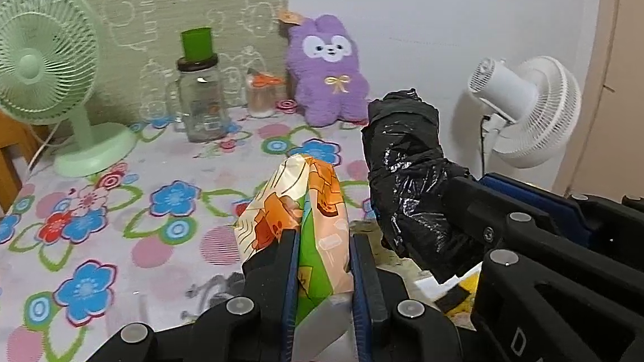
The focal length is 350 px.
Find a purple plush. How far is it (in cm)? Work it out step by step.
Position in the image: (330, 70)
Opposite edges: (286, 72), (359, 64)
Span in the image = √((359 - 286)² + (72 - 64)²) = 73 px
True span ≈ 13.7 cm
Depth = focal length · true span / span in the image = 350 · 13.7 / 73 = 65.7 cm
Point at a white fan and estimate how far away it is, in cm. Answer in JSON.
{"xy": [525, 107], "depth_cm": 69.2}
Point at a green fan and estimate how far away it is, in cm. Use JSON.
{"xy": [37, 68], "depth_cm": 33.9}
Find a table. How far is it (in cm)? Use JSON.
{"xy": [104, 236], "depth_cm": 36.6}
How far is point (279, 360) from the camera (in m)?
0.064
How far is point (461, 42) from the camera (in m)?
0.790
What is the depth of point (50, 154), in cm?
53.7
